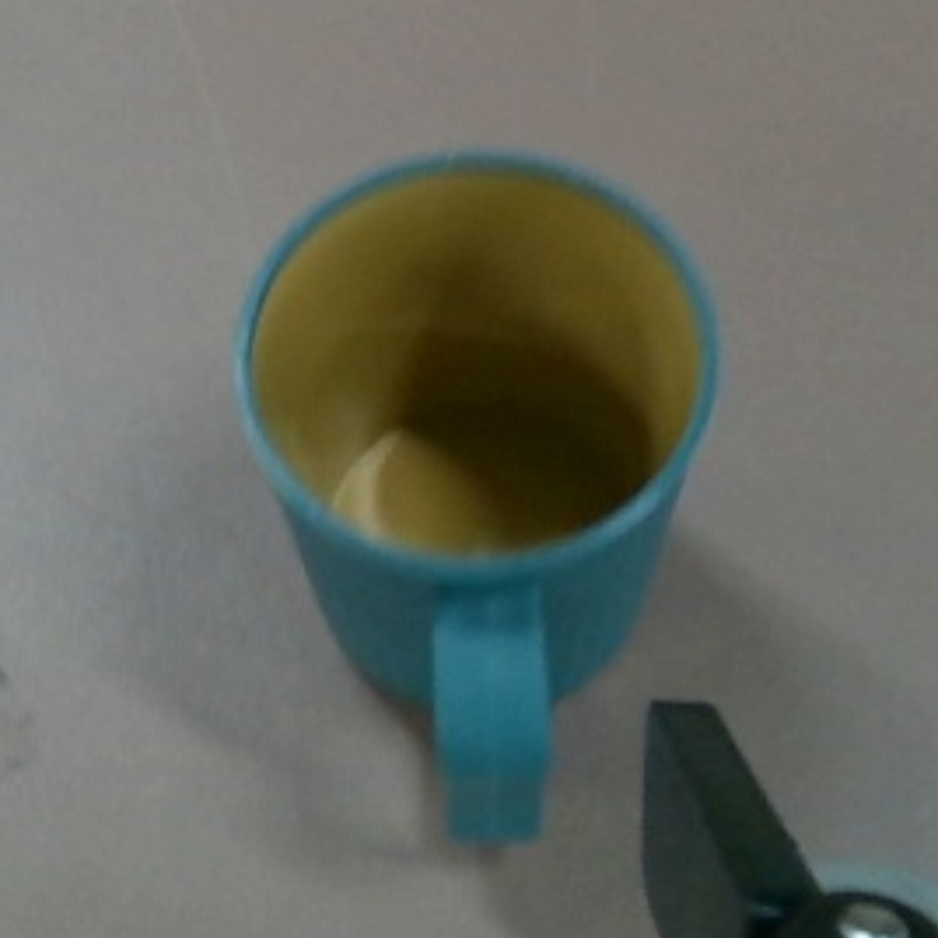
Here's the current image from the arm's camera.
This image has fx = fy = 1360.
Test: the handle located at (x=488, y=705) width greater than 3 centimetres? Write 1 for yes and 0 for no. 0
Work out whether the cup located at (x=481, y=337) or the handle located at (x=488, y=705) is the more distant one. the cup
